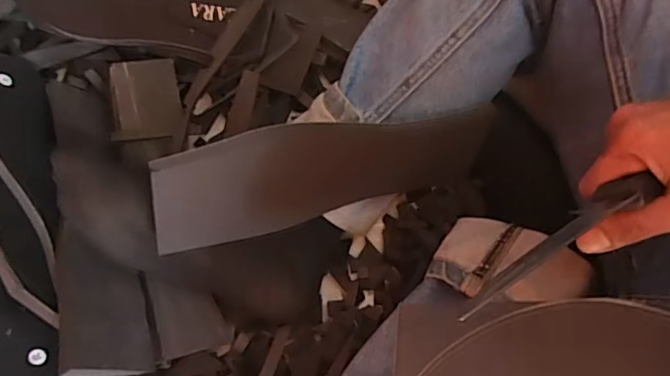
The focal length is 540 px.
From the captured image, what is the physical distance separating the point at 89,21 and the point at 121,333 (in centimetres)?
28.8

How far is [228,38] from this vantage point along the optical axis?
48.3 centimetres

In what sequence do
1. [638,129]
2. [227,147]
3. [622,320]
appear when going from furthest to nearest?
[227,147] > [638,129] > [622,320]

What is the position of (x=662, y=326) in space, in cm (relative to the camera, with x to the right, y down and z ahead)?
(12.9, 5.5, 21.1)

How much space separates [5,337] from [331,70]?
1.135 ft

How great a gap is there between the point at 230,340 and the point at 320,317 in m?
0.076

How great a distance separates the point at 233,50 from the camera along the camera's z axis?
487mm

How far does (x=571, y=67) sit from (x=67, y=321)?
40.6 cm

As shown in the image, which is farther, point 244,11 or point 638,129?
point 244,11

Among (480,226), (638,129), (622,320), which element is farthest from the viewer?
(480,226)

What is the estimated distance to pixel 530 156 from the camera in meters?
0.477

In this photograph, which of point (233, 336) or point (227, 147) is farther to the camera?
point (233, 336)

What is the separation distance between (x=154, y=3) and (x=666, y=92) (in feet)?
1.405

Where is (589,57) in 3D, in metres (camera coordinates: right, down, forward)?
(0.186, -0.095, 0.395)

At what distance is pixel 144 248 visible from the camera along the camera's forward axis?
0.418 metres

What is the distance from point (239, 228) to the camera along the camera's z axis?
395 millimetres

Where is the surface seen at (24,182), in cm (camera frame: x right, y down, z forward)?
(-24.1, -0.4, 42.5)

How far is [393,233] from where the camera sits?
1.533 feet

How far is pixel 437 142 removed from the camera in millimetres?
420

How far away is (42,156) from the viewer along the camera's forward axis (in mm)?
452

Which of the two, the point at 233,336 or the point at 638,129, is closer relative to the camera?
the point at 638,129

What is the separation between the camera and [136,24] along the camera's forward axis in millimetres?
506

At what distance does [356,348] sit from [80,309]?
0.675ft
